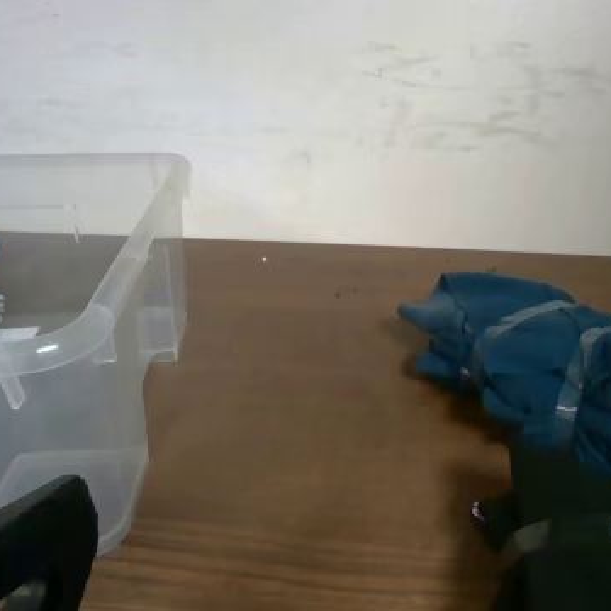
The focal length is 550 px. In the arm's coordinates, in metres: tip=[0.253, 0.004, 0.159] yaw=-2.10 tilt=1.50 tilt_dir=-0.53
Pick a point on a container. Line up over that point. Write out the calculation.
Container: pixel (99, 331)
Where the gripper would land: below the picture
Offset right in the picture ≈ -0.100 m
Offset up in the picture ≈ 0.116 m
Picture right, in the arm's axes = (cos(yaw), sin(yaw)) = (cos(-2.10), sin(-2.10)) = (-0.505, -0.863)
Picture up, in the arm's axes = (-sin(yaw), cos(yaw)) = (0.863, -0.505)
Move = offset right * picture right + offset up * picture up = -0.100 * (-0.505, -0.863) + 0.116 * (0.863, -0.505) = (0.151, 0.028) m
Goal = tip + move = (0.253, 0.004) + (0.151, 0.028) = (0.404, 0.032) m
Length of the move = sqrt(0.151^2 + 0.028^2) = 0.154 m
Lined up to begin with (within 0.02 m)? 0.154 >= 0.02, so no
